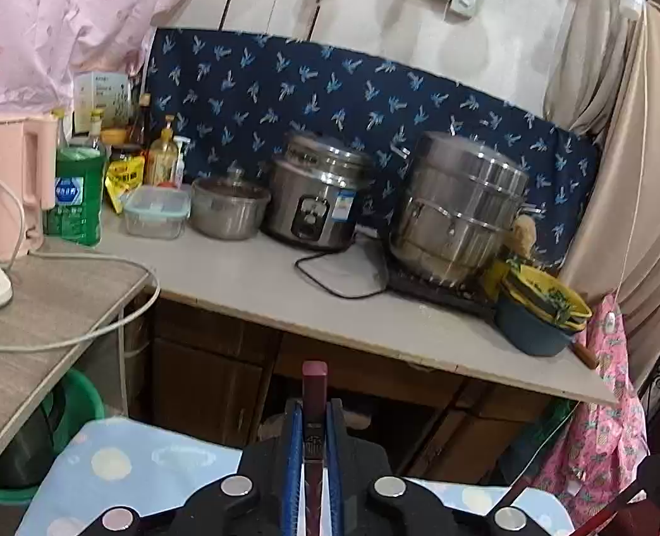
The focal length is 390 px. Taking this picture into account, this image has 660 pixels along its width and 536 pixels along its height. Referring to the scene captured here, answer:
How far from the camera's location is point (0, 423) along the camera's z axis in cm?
25.7

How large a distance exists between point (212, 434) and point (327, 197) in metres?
0.66

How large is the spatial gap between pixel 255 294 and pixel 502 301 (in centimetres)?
56.2

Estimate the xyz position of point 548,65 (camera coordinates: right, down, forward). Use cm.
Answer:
(75.6, -72.2, 106.3)

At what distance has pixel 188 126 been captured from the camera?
111.0 centimetres

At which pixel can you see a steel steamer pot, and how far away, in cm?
(458, 209), 78.6 cm

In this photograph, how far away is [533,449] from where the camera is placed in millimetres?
909

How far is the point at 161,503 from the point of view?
0.32 m

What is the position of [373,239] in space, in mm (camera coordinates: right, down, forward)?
(134, -89, 1182)

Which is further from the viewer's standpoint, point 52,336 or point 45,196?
point 45,196

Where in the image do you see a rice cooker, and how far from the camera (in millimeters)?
(315, 195), 875 millimeters

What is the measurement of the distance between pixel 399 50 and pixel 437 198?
0.61 metres

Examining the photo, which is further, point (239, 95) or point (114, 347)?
point (239, 95)

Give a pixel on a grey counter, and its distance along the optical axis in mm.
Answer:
(262, 291), 709 mm

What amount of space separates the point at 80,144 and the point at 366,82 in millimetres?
768

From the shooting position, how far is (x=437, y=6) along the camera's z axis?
39.79 inches

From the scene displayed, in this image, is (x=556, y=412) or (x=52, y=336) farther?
(x=556, y=412)

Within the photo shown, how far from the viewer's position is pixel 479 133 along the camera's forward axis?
105.8 centimetres

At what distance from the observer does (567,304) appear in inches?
27.53

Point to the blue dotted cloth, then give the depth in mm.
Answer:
(103,468), 328 mm

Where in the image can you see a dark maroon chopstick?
(313,382)

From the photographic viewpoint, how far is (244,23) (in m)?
1.04
